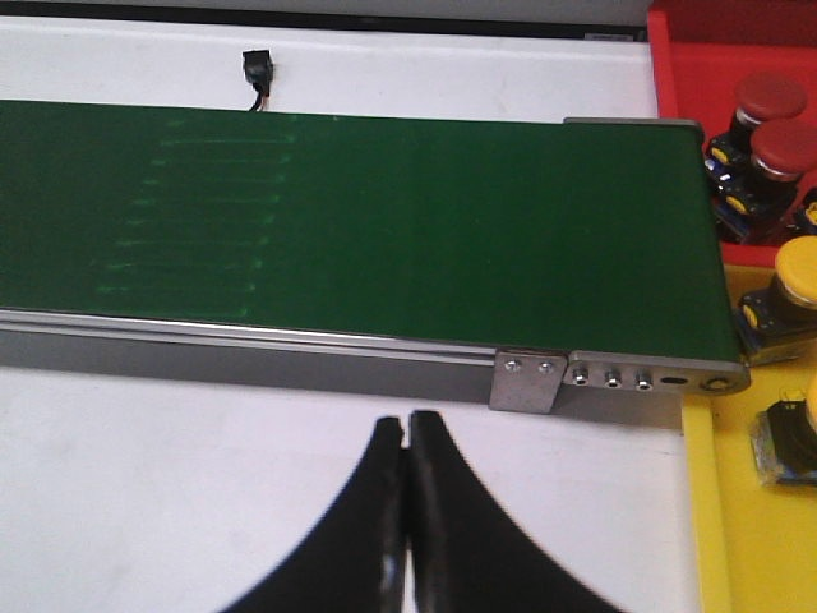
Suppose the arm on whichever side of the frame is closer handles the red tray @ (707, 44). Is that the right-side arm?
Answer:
yes
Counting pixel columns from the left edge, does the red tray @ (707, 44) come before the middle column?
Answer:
no
